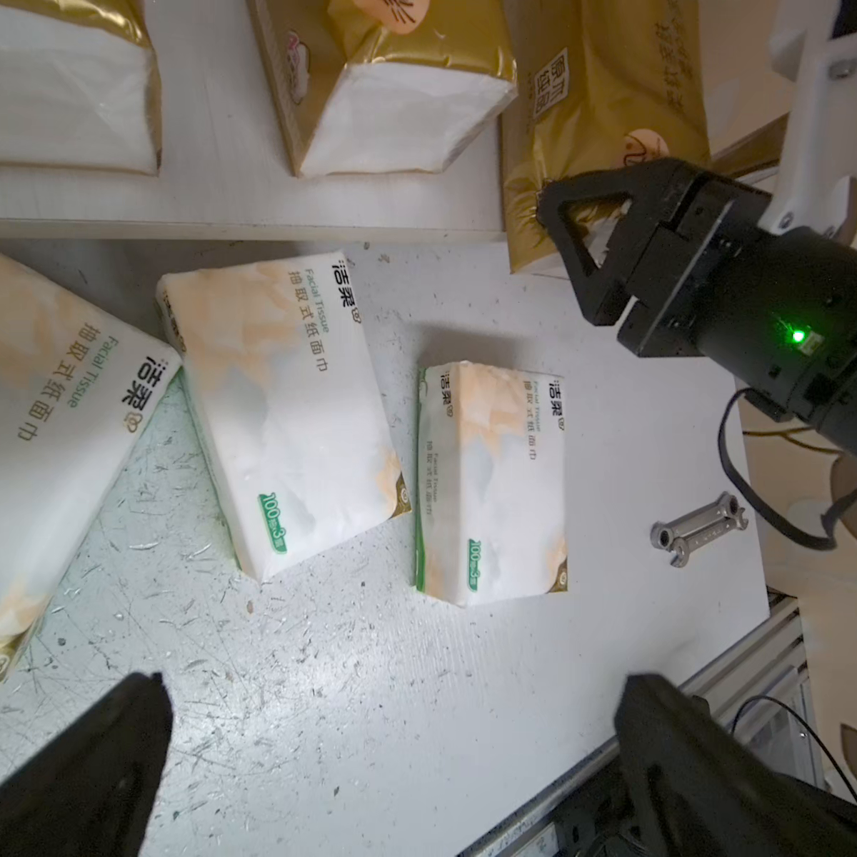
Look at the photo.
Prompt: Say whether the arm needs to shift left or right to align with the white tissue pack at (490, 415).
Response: right

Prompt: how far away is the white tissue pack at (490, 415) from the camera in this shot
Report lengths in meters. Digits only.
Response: 0.282

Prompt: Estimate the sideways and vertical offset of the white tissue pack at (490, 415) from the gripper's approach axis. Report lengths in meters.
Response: right 0.056, down 0.033

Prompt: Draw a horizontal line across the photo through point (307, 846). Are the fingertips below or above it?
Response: above

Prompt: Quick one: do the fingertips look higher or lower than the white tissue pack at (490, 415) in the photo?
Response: lower

